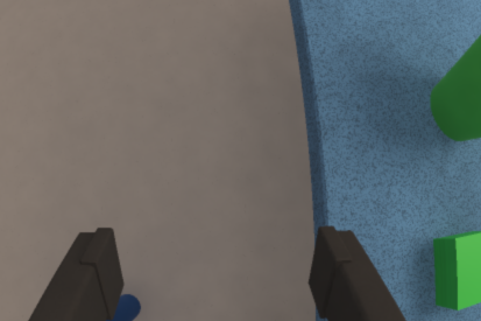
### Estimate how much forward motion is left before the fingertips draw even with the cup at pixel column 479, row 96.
Roughly 9.7 cm

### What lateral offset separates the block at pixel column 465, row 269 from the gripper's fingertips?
Right 18.4 cm

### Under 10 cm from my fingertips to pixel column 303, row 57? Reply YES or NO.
NO

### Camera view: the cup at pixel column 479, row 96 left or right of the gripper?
Right

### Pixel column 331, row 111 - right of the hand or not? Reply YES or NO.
YES

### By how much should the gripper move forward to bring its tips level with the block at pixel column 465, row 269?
Roughly 6.3 cm

